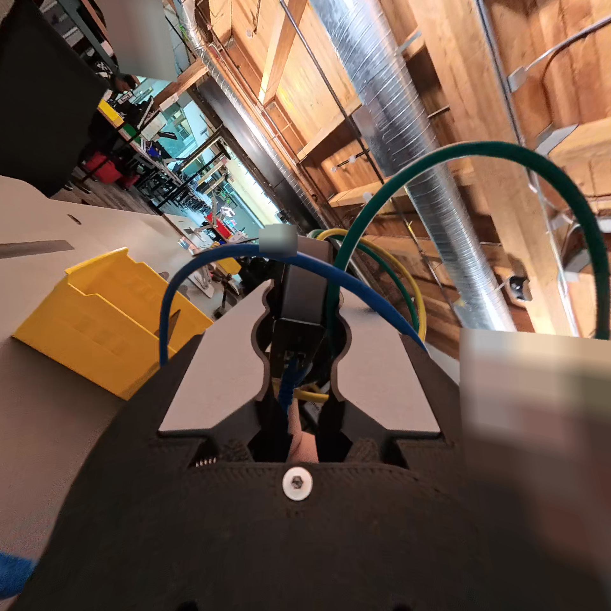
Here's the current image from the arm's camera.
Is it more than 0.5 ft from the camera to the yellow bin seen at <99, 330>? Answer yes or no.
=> Yes
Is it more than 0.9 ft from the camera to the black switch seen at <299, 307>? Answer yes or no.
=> No
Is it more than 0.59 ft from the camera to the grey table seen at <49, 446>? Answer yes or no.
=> Yes
